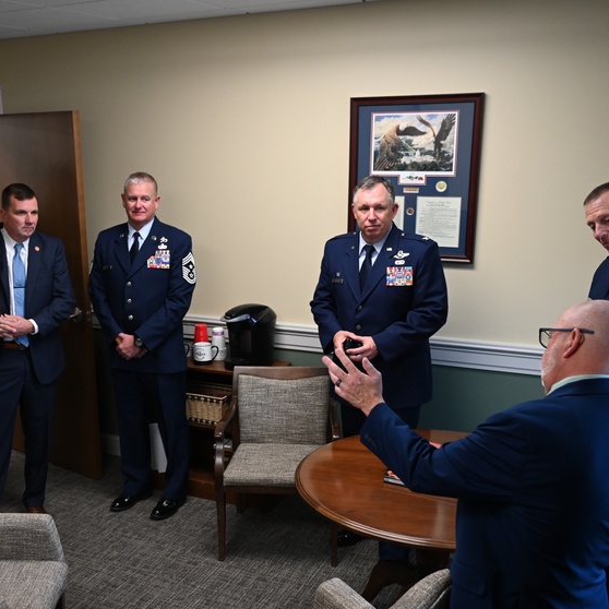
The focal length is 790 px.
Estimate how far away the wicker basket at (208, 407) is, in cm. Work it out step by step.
Endpoints: (185, 403), (230, 403)
Real size ≈ 23.9 cm
Size in pixels = 230 − 185 = 45 px
Depth = focal length × real size / size in pixels = 790 × 23.9 / 45 = 419.6 cm
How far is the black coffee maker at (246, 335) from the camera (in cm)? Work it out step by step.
Endpoints: (250, 303), (250, 366)
Real size ≈ 32.7 cm
Size in pixels = 366 − 303 = 63 px
Depth = focal length × real size / size in pixels = 790 × 32.7 / 63 = 410.0 cm
